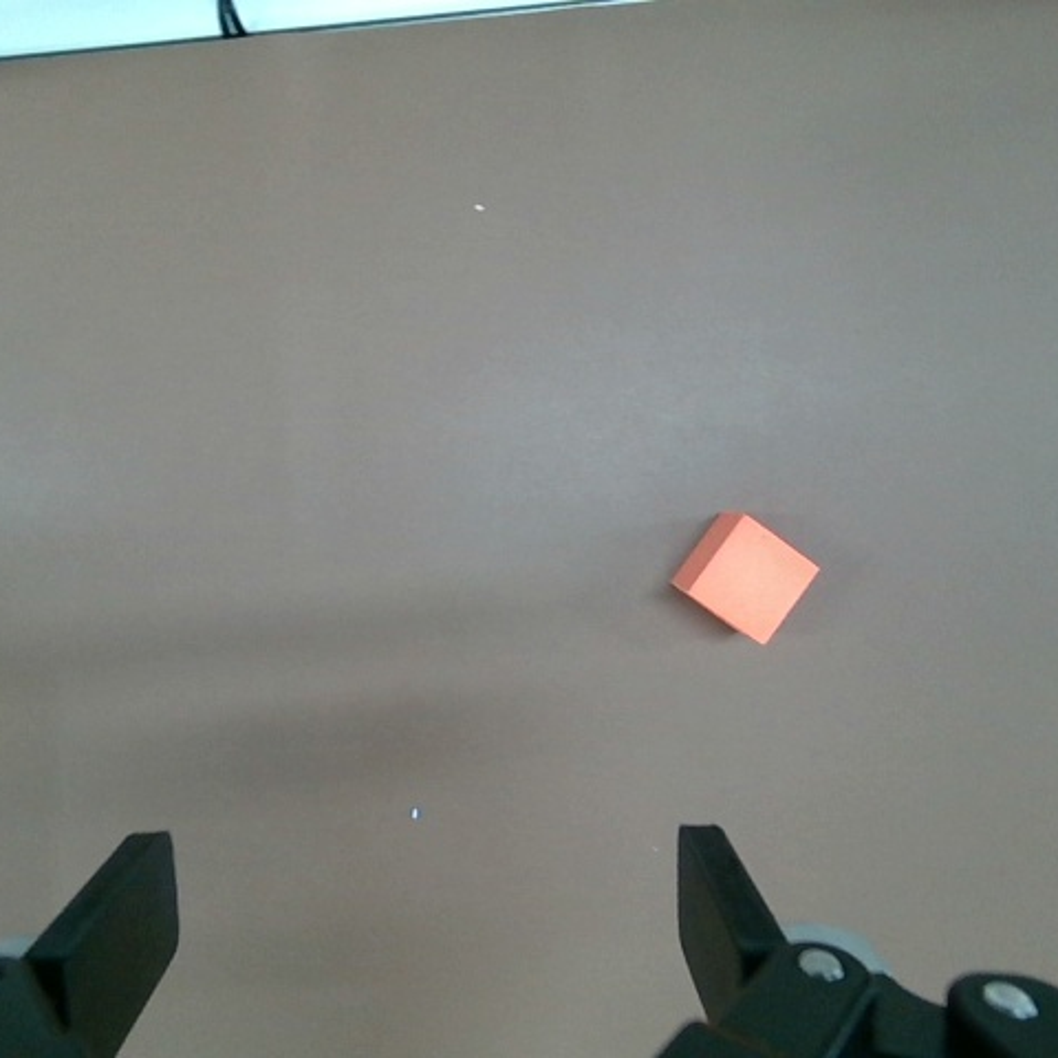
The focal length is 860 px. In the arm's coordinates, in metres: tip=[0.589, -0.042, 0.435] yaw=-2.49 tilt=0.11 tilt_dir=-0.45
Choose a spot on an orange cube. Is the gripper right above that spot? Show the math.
Orange cube: at (746, 574)
Spot straight below the gripper: (494, 605)
Gap right in the image ≈ 0.161 m
Gap up in the image ≈ 0.024 m
Image right, in the arm's axes = (cos(yaw), sin(yaw)) = (cos(-2.49), sin(-2.49)) = (-0.795, -0.606)
Image up, in the arm's axes = (-sin(yaw), cos(yaw)) = (0.606, -0.795)
Move = gap right × image right + gap up × image up = 0.161 × (-0.795, -0.606) + 0.024 × (0.606, -0.795) = (-0.113, -0.117) m
Goal = tip + move = (0.589, -0.042) + (-0.113, -0.117) = (0.476, -0.159) m
Distance to move = √((-0.113)² + (-0.117)²) = 0.163 m
Lined up (within 0.02 m)? 0.163 ≥ 0.02, so no
